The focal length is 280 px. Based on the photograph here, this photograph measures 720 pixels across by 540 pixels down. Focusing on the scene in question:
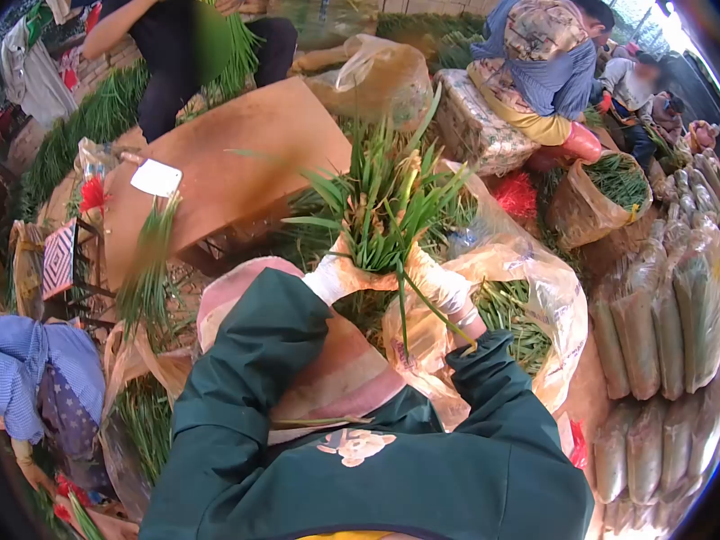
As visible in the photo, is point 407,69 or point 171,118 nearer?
point 171,118

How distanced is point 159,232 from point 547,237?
137.0cm

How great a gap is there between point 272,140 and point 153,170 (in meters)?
0.333

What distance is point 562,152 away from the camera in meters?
0.852

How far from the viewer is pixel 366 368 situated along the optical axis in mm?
442

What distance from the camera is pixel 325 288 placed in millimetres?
388

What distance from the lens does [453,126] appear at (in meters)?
0.997

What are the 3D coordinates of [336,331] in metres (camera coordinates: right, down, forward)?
(-0.038, 0.103, 0.452)

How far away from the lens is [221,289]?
432 mm

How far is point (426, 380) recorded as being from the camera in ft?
1.835

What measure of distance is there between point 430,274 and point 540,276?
277mm

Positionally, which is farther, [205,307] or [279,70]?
[279,70]

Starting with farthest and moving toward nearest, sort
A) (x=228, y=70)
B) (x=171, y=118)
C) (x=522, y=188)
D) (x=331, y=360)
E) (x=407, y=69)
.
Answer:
(x=522, y=188), (x=407, y=69), (x=171, y=118), (x=228, y=70), (x=331, y=360)

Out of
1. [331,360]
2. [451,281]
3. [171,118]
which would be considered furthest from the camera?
[171,118]

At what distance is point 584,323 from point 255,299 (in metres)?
0.700

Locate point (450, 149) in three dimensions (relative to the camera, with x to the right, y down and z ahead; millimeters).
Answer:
(409, -533, 1105)

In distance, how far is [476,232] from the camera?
75.7 cm

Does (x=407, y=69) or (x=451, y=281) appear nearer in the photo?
(x=451, y=281)

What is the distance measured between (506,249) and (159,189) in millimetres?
794

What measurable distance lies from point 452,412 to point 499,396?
322 mm

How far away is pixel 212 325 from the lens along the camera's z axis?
0.401 meters

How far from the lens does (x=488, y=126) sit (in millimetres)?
849

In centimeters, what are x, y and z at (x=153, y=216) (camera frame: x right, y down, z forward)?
(-46.9, -12.3, 49.2)
